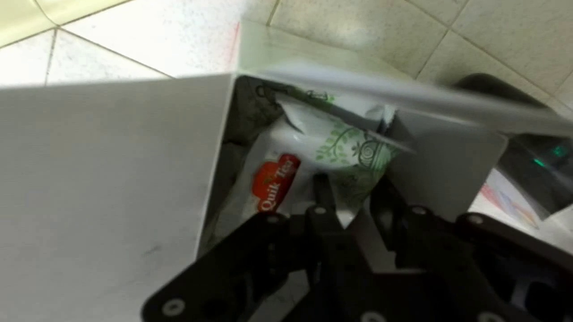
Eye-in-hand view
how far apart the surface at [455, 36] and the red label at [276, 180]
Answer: Around 16.7 centimeters, point to point.
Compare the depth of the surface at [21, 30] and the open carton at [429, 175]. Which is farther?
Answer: That's the surface at [21, 30].
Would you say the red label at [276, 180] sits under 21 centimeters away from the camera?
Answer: yep
